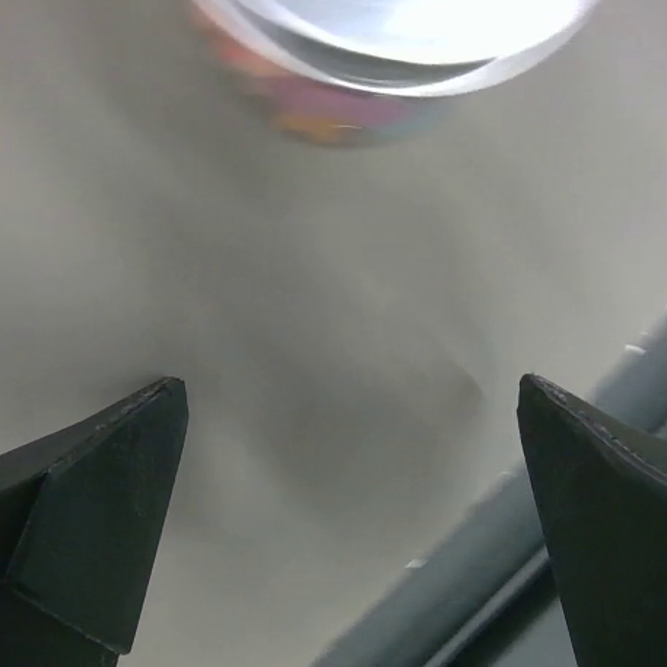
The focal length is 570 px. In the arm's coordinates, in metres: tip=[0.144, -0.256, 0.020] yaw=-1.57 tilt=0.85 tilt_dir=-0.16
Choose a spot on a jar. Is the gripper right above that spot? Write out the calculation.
Jar: at (383, 32)
Where the gripper would land: (343, 385)
Gap right in the image ≈ -0.005 m (measured parallel to the ground, though from here the point appears right of the landing spot)
Gap up in the image ≈ 0.066 m
Image right, in the arm's axes = (cos(yaw), sin(yaw)) = (cos(-1.57), sin(-1.57)) = (0.001, -1.000)
Image up, in the arm's axes = (-sin(yaw), cos(yaw)) = (1.000, 0.001)
Move = gap right * image right + gap up * image up = -0.005 * (0.001, -1.000) + 0.066 * (1.000, 0.001) = (0.066, 0.005) m
New position = tip + move = (0.144, -0.256) + (0.066, 0.005) = (0.210, -0.251) m
Distance to move = sqrt(0.066^2 + 0.005^2) = 0.066 m
Lined up (within 0.02 m)? 0.066 >= 0.02, so no
